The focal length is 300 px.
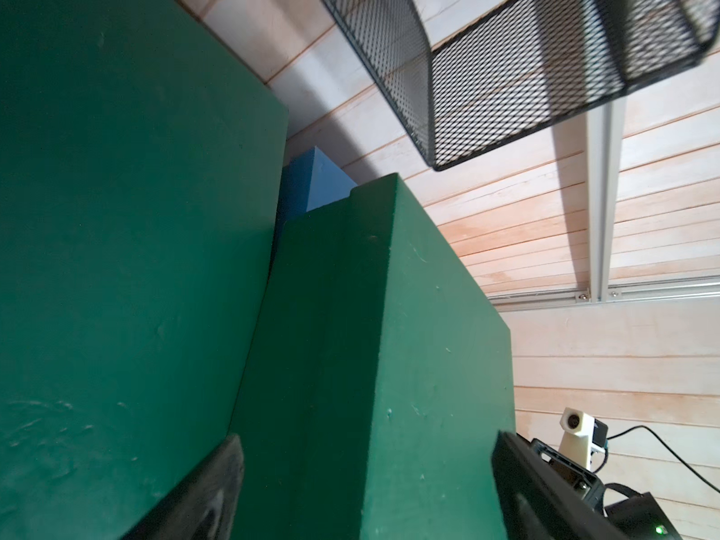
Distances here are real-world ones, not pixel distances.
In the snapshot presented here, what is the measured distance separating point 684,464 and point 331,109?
88.1cm

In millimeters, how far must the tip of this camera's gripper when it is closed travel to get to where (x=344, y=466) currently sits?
65

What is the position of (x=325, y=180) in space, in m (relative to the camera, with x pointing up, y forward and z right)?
(0.091, 0.333, -0.038)

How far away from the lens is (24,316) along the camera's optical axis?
13.9 cm

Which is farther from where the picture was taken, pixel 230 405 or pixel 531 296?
pixel 531 296

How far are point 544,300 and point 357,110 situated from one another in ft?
2.264

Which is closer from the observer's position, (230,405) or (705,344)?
(230,405)

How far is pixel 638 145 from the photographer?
14.40 inches

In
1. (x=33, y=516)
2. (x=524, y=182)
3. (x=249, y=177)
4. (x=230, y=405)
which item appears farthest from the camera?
(x=524, y=182)

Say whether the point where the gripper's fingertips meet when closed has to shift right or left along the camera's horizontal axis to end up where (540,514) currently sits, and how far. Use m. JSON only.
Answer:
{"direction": "right", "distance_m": 0.041}

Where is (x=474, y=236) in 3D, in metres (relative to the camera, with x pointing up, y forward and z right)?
(0.061, 0.585, 0.224)

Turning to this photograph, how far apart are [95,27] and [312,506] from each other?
0.881 feet

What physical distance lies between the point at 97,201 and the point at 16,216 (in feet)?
0.102

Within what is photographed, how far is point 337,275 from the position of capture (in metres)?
0.201

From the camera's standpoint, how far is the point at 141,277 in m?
0.177

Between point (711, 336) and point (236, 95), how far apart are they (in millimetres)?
923

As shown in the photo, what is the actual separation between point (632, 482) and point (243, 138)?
0.912 metres

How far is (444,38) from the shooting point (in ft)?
0.858

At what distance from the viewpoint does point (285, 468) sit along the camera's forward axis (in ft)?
0.547

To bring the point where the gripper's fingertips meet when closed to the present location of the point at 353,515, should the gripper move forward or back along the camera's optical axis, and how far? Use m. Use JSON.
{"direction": "forward", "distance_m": 0.039}

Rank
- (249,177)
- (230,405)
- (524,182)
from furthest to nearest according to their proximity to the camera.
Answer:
(524,182) → (249,177) → (230,405)

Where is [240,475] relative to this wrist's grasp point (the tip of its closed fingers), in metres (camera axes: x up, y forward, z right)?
(-0.006, -0.003, -0.039)

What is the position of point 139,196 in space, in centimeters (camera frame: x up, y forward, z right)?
(4.0, 18.2, -12.9)

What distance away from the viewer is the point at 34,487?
0.438 feet

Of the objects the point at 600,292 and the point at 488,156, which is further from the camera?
the point at 600,292

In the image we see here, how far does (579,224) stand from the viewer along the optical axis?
1.694ft

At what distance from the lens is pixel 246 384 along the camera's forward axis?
21.5 cm
